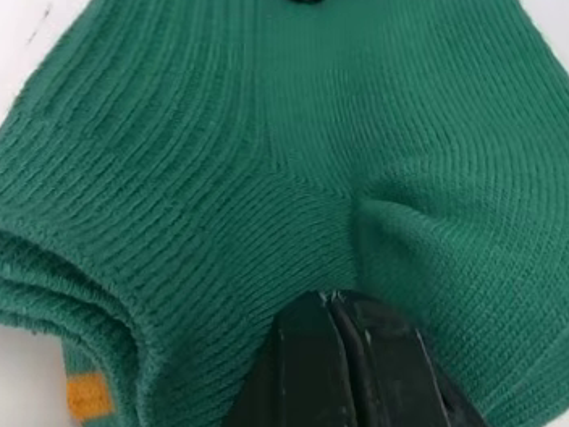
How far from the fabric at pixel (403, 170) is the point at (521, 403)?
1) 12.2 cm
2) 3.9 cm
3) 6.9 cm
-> 2)
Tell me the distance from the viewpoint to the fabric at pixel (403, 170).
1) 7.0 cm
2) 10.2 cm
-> 2)
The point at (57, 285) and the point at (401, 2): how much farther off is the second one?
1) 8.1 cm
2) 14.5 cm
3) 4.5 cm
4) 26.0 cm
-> 3)
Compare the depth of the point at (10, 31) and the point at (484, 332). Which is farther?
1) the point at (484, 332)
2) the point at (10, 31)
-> 2)
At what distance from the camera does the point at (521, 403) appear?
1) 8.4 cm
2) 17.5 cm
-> 1)
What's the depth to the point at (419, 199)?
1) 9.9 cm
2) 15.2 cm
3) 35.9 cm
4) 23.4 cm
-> 1)
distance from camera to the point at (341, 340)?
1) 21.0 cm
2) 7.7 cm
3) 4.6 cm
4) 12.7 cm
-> 2)
